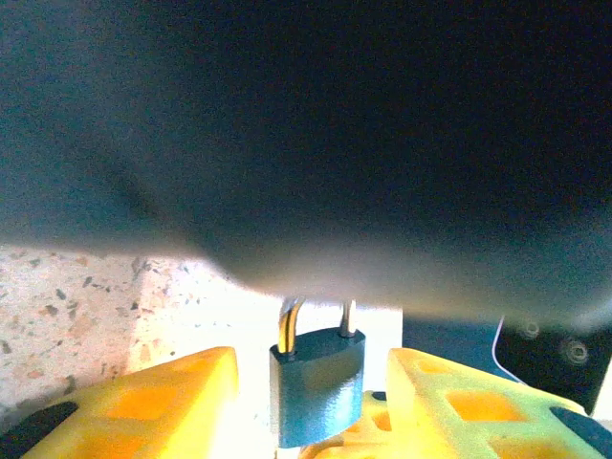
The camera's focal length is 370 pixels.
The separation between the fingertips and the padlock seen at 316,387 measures 0.008 meters.
